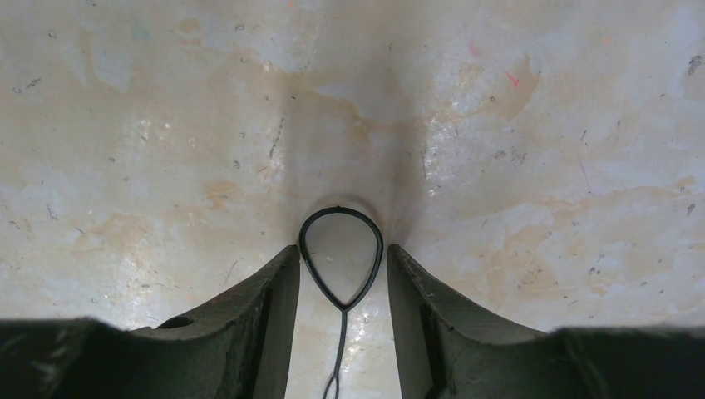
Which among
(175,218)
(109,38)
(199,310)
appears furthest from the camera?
(175,218)

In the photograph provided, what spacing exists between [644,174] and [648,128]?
18 millimetres

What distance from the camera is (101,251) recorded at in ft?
0.51

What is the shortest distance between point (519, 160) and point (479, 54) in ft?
0.14

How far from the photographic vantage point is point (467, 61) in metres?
0.12

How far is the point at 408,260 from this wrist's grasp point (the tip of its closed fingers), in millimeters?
33

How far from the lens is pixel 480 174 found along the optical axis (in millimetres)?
134

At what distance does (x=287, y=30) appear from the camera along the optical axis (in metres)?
0.11

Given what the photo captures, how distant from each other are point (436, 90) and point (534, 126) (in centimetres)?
3.8

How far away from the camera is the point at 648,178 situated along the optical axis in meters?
0.13

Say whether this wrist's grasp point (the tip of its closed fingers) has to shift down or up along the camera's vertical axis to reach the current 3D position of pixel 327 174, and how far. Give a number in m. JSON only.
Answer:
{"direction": "up", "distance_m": 0.031}

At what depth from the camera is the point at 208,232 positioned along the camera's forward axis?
0.488ft

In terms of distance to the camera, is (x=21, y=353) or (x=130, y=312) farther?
(x=130, y=312)

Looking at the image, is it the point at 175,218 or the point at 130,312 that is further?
the point at 130,312

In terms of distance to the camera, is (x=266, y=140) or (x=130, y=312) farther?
(x=130, y=312)

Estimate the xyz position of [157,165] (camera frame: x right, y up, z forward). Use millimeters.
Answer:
(-74, 14, 136)

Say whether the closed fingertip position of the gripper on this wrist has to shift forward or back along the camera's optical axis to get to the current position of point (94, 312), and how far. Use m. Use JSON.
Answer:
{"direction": "forward", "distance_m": 0.022}

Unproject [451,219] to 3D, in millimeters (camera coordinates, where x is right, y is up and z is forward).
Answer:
(39, -7, 143)

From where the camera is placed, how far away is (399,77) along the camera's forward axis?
0.12 metres

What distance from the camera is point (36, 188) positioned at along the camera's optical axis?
0.465 ft

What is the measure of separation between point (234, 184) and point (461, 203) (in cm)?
8.9

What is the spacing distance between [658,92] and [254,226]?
153 mm

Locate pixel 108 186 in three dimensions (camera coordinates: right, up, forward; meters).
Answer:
(-0.096, 0.006, 0.141)

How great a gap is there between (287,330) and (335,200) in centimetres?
5.1

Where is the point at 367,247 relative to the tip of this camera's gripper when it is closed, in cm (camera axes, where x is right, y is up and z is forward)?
(1.0, 0.2, 0.1)

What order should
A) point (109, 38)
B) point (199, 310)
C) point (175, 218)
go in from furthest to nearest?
point (175, 218), point (109, 38), point (199, 310)

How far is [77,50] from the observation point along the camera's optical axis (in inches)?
4.66
